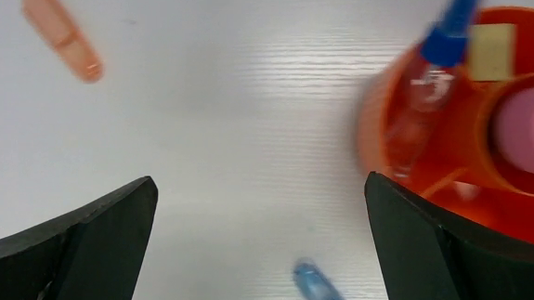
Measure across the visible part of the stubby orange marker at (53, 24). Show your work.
True span ≈ 2.9 cm
Edge pixels: (41, 35), (68, 13)
Span in the image = sqrt((68 - 41)^2 + (35 - 13)^2) = 35 px
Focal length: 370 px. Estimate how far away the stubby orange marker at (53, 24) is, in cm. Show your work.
Distance = focal length * true span / span in the image = 370 * 2.9 / 35 = 30.7 cm
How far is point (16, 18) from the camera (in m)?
0.31
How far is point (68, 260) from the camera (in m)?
0.09
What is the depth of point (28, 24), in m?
0.31
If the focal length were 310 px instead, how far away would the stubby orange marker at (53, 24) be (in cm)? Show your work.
Distance = focal length * true span / span in the image = 310 * 2.9 / 35 = 25.7 cm
